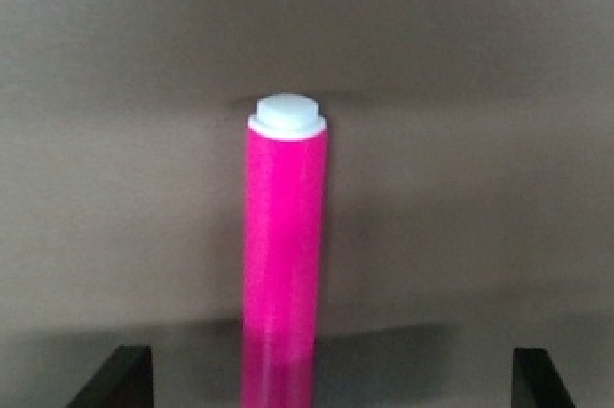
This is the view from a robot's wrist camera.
Input: the pink marker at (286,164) less than 15cm from the end effector fingertips
Output: yes
